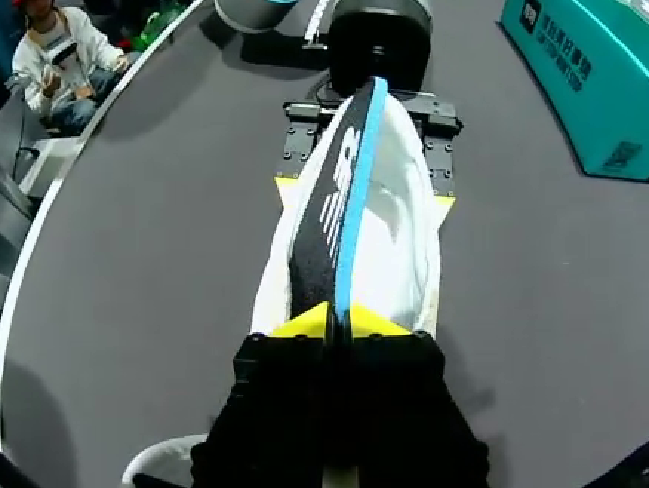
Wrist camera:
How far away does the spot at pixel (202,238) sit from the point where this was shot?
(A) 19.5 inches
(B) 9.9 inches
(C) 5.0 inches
(B) 9.9 inches

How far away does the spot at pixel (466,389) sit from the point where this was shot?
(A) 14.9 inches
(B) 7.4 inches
(B) 7.4 inches

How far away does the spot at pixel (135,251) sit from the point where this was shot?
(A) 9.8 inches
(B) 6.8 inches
(A) 9.8 inches

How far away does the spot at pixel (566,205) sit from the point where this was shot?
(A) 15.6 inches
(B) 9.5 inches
(B) 9.5 inches

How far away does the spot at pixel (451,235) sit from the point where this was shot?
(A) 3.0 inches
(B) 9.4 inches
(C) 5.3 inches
(B) 9.4 inches

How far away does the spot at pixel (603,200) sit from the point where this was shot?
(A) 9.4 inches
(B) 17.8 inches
(A) 9.4 inches

